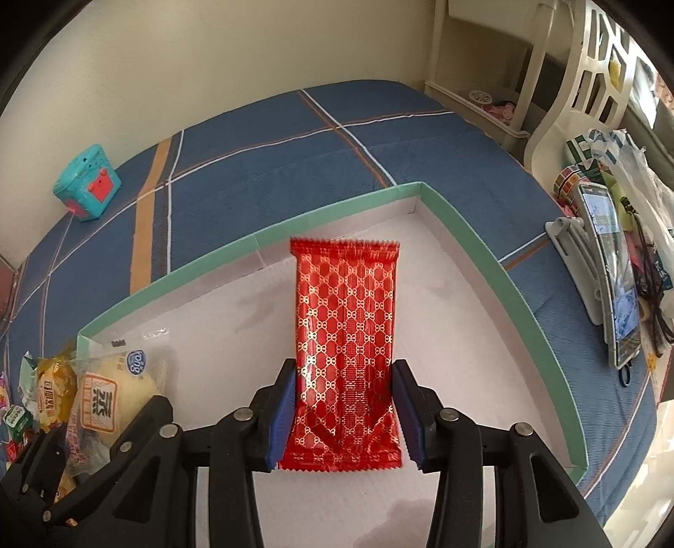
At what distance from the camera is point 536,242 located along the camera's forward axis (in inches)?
7.25

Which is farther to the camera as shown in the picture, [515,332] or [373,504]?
[515,332]

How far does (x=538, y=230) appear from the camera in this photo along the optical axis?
19.0cm

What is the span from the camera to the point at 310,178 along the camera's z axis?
0.688 ft

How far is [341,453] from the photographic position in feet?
0.351

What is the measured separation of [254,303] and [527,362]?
0.179 meters

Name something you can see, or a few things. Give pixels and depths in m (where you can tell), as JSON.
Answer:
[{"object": "stand", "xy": [580, 269]}, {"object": "red patterned snack pack", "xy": [346, 337], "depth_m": 0.120}]

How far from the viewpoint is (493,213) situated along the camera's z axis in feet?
0.644

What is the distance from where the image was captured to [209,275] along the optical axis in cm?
15.4

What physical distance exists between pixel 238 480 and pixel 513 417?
0.155 meters

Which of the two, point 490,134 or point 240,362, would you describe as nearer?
point 240,362

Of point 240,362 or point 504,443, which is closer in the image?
point 504,443

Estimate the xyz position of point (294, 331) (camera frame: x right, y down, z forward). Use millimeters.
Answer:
(-28, 20, 152)

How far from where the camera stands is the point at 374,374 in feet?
0.384

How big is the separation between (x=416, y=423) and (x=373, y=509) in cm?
8.0

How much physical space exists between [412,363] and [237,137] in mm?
309

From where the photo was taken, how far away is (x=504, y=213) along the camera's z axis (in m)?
0.197

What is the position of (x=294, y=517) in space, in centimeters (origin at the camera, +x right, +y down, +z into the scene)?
(-2.6, 12.2, 10.3)
